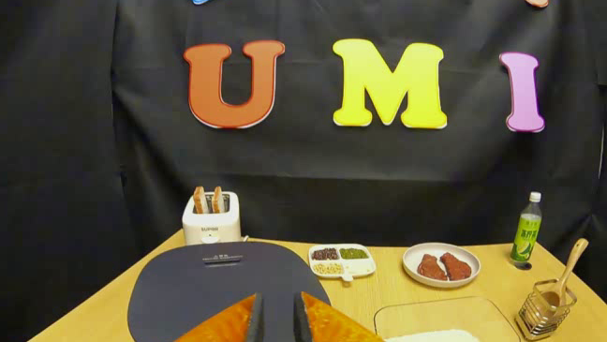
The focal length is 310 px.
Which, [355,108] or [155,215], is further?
[155,215]

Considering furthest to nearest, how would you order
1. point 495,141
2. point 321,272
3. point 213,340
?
point 495,141 > point 321,272 > point 213,340

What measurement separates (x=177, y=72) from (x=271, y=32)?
1.071 ft

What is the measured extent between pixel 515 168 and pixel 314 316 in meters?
0.996

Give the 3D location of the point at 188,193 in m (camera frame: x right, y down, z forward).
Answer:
(-0.367, 0.083, 0.907)

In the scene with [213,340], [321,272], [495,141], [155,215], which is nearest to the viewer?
[213,340]

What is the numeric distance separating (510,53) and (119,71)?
1284mm

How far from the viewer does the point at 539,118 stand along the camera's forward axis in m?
0.749

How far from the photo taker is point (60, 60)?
0.604 m

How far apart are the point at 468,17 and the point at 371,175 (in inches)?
27.28

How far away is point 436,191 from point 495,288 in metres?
0.403

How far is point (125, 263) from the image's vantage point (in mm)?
886

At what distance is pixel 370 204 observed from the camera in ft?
2.902

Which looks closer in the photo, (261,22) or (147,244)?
(261,22)

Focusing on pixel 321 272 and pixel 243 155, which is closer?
pixel 321 272

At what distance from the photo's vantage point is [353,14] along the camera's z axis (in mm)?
794

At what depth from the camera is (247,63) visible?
2.753ft

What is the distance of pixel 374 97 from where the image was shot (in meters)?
0.840

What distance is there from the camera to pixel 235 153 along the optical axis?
887 millimetres

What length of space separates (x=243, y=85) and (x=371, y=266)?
675mm

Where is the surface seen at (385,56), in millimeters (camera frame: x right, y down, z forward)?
(249, -389, 817)

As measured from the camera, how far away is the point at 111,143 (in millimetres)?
822

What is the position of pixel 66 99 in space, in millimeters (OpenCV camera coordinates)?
(-699, -239, 654)
